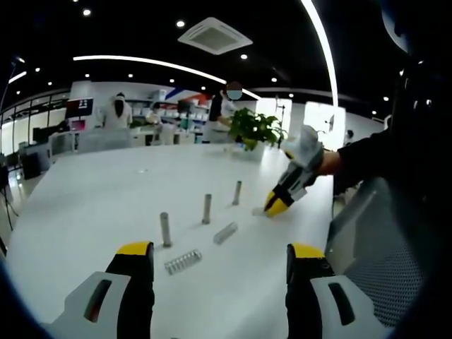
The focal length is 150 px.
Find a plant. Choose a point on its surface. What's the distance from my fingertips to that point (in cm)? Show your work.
Where the fingertips would meet: at (228, 245), depth ≈ 11.6 cm
Plant: at (255, 127), depth ≈ 86.6 cm
Forward = object depth - fingertip depth = 86.6 - 11.6 = 75.0 cm
Right of the fingertips ≈ 18.5 cm
Down from the fingertips ≈ -34.8 cm
Total distance = sqrt(forward^2 + right^2 + down^2) = sqrt(75.0^2 + 18.5^2 + (-34.8)^2) = 84.7 cm
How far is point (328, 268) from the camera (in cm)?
6.1
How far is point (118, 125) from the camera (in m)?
1.76
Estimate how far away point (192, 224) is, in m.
0.27
